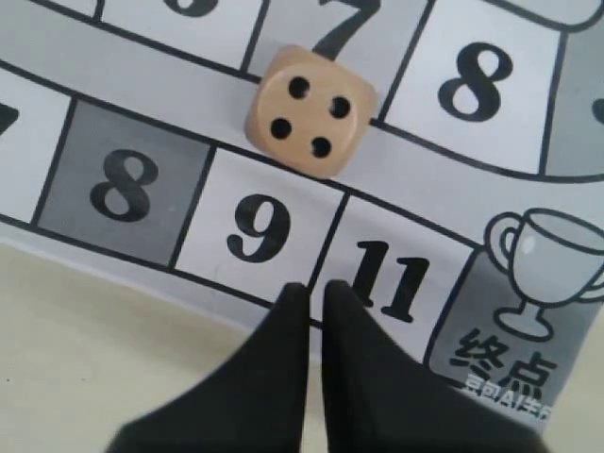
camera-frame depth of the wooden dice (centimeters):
12.0
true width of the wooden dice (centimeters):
2.9
